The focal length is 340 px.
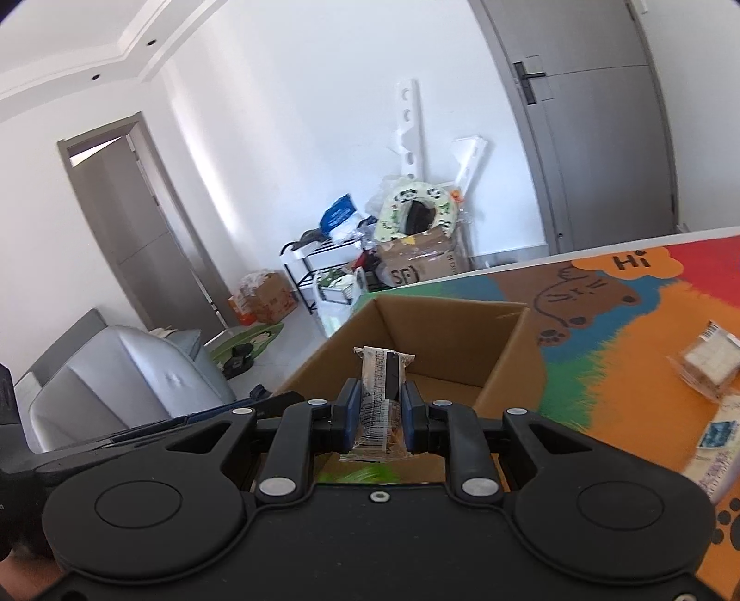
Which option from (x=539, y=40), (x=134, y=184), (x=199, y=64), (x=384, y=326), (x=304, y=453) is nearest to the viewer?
(x=304, y=453)

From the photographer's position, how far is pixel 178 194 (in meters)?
2.293

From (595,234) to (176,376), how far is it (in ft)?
6.672

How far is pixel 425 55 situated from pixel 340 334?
5.765ft

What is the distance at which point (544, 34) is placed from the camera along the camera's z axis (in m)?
1.172

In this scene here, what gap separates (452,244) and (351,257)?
0.676 meters

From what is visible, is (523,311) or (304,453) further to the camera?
(523,311)

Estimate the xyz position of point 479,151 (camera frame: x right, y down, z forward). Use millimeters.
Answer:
(485, -746, 1517)

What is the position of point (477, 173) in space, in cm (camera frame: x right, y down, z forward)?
(53.2, -70.9, 172.4)

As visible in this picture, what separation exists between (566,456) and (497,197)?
6.264 ft

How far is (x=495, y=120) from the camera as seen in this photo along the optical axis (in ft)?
5.023

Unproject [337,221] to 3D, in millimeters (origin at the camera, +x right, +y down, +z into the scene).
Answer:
(-251, -507, 2056)

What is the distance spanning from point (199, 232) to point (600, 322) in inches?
109.44

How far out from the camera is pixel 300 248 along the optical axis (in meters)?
2.146

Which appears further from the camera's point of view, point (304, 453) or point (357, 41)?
point (357, 41)

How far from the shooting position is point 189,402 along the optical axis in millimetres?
724

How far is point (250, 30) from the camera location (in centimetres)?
156.1

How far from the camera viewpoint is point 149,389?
27.11 inches

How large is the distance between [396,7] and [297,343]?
2.092 m

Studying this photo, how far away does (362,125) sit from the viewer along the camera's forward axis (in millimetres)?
1771

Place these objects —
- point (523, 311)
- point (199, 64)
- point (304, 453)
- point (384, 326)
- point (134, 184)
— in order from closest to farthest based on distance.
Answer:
point (304, 453) → point (523, 311) → point (384, 326) → point (199, 64) → point (134, 184)

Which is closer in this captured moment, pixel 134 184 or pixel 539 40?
pixel 539 40

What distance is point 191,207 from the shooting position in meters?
2.371
